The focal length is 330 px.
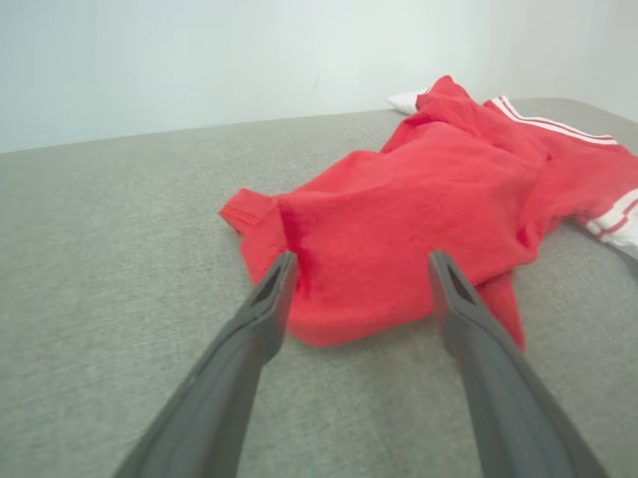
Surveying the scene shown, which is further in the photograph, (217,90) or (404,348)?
(217,90)

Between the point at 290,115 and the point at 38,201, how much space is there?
402mm

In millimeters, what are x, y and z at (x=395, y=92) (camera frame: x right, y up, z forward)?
(145, 277, 598)

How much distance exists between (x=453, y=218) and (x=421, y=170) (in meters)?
0.041

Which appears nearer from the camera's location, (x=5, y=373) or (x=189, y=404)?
(x=189, y=404)

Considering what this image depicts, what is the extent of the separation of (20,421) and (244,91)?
0.500 m

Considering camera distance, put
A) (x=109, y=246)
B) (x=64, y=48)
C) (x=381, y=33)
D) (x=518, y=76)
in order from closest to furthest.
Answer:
(x=109, y=246) → (x=64, y=48) → (x=381, y=33) → (x=518, y=76)

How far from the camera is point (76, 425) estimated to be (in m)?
0.128

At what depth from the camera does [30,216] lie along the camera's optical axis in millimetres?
229

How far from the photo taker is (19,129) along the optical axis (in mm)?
465

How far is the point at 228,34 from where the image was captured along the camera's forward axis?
479 mm

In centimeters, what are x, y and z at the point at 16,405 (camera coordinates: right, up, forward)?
(-12.3, -6.8, 13.3)

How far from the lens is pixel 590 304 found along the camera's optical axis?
164 millimetres

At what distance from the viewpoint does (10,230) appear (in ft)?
0.713

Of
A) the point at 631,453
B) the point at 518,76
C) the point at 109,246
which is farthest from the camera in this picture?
the point at 518,76

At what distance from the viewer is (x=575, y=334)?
0.151 m

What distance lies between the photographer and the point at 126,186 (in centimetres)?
25.5

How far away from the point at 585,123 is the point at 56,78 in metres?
0.707

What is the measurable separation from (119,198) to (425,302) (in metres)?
0.221

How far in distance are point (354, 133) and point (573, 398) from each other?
292 mm

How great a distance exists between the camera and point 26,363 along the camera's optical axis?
0.147 meters

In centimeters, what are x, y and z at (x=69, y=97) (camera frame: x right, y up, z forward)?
(-33.6, 19.2, 46.4)

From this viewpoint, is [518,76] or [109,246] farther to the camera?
[518,76]
